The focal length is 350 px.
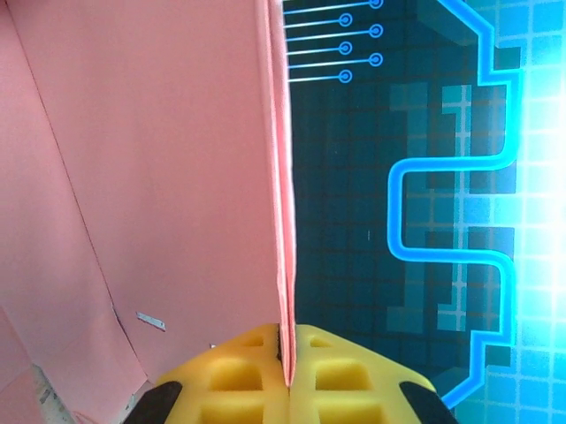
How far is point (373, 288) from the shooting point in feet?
1.515

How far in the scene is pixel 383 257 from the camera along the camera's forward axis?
0.457 meters

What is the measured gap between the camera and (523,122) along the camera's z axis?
16.17 inches

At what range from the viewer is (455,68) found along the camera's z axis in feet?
1.393

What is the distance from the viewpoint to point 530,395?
424 mm

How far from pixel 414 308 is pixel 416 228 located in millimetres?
106

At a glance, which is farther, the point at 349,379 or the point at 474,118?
the point at 474,118

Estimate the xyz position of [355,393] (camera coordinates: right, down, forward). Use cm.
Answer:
(1.2, 3.1, 6.0)

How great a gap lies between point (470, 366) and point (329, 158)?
324mm

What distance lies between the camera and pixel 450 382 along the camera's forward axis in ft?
1.460

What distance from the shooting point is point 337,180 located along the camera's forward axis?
46.5cm

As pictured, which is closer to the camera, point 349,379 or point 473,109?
point 349,379

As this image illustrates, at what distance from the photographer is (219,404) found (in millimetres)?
58

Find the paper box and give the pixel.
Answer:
(159, 177)

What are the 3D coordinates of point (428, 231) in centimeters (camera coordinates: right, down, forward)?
(18.5, 2.1, 44.2)

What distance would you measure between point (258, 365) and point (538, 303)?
1.559ft

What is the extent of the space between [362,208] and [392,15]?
0.250 metres
